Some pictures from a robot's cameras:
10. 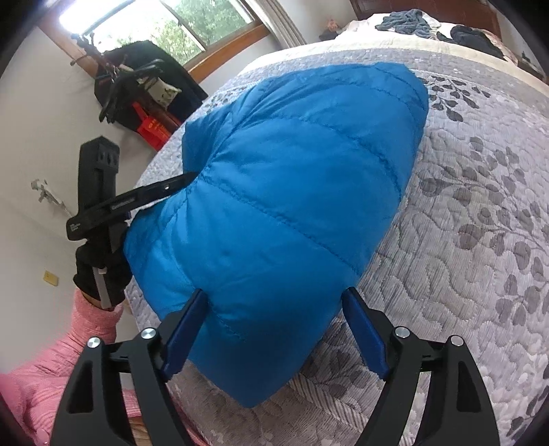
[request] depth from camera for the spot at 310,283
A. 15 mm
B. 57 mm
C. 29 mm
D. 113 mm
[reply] D
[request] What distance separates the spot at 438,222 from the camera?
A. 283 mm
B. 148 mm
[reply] B
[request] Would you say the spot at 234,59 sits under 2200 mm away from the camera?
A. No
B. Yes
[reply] B
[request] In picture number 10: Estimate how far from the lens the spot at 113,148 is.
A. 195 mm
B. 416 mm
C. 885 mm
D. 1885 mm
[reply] A
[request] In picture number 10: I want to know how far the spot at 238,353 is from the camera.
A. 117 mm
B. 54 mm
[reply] A
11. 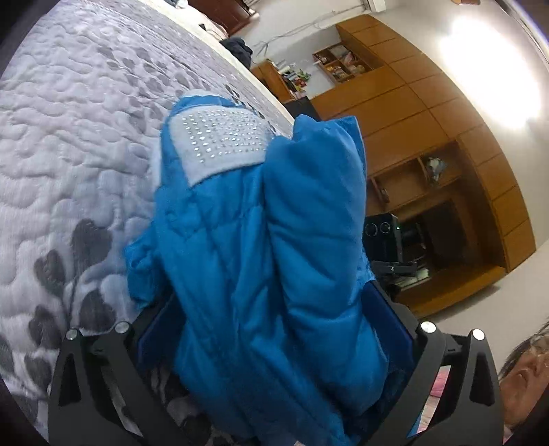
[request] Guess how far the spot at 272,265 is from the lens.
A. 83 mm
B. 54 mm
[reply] A
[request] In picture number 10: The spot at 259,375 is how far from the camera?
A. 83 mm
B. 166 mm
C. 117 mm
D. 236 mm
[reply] C
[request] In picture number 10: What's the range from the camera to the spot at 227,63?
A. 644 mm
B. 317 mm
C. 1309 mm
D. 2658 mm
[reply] C
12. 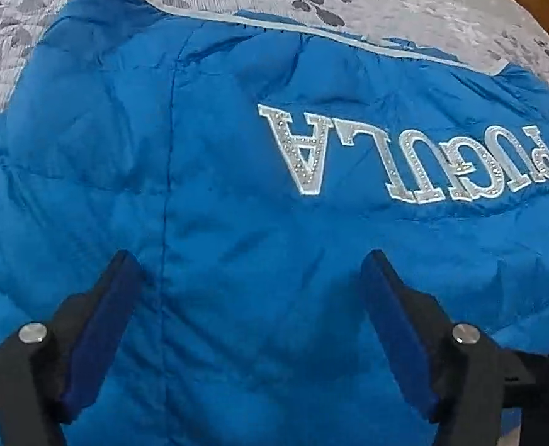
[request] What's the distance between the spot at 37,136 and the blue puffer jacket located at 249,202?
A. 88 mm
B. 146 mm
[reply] A
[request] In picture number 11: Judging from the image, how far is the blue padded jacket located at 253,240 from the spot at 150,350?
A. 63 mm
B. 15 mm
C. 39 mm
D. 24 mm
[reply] A
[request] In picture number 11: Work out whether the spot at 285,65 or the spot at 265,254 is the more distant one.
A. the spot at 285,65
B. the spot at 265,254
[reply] A
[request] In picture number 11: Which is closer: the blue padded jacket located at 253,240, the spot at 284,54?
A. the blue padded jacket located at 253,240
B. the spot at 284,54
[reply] A
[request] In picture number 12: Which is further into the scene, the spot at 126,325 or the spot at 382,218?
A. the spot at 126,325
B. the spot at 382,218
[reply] B
